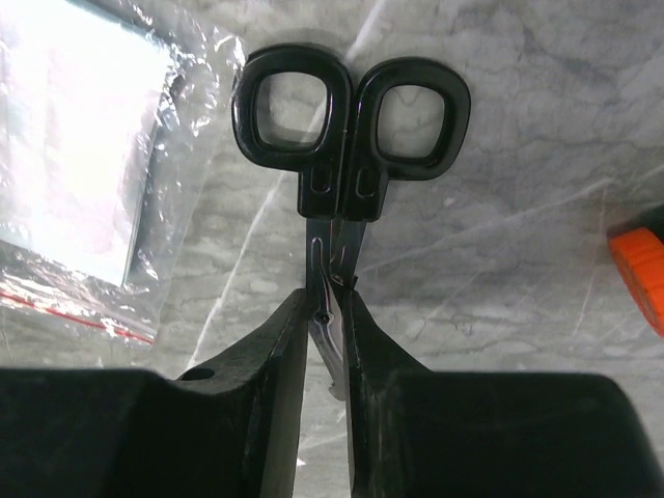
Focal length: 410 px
How long would a straight line from point (457, 272) to point (230, 252) be? Report lengths in cm. Leave out the unit. Answer: 8.0
What is the distance between the camera and point (544, 258)? Report lengths in cm. Leave out the unit. Answer: 13.8
How far back from the lens is point (230, 252)? Report lengths in cm. Leave out the unit. Answer: 14.4
I'd like the distance from the camera to point (609, 311). Report lengths in cm. Leave out the unit. Answer: 15.1
Find the depth of point (3, 168). Report lengths in cm. Leave out the unit. Answer: 12.4
Compute the norm of the vector from point (503, 257) to point (3, 168). Report lengths in cm. Leave out the unit. Answer: 16.3
How far off is point (366, 218) from point (609, 311)? Report lengths in cm. Leave out the unit. Answer: 10.2
